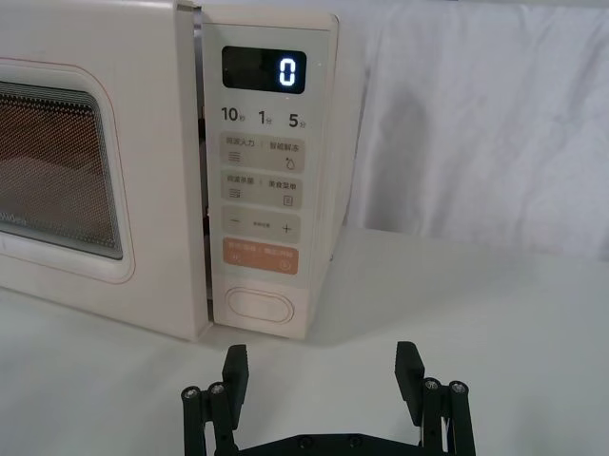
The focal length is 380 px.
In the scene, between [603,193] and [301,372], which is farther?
[603,193]

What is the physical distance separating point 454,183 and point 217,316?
0.424m

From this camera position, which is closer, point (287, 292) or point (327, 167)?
point (327, 167)

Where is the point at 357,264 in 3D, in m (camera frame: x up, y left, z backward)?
(-0.042, -0.065, -0.457)

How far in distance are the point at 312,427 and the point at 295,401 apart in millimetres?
24

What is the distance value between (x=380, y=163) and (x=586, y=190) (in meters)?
0.300

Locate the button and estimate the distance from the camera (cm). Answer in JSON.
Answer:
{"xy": [260, 306], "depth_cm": 30.5}

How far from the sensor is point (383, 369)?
0.311 m

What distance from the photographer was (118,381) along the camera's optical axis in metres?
0.280

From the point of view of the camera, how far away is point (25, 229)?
0.316m

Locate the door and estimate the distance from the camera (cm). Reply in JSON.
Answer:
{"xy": [151, 143], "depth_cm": 24.6}

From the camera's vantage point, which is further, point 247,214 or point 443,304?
point 443,304

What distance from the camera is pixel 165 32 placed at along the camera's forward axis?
0.683 ft

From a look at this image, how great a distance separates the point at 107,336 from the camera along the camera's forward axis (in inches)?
12.55

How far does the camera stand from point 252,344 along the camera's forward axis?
325mm

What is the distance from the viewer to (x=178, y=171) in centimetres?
25.4

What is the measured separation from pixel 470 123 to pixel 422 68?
0.340 feet

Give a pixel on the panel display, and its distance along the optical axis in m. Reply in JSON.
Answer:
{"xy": [288, 69], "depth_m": 0.223}

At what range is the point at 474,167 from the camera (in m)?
0.560

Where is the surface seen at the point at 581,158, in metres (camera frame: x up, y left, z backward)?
(0.102, -0.393, -0.524)
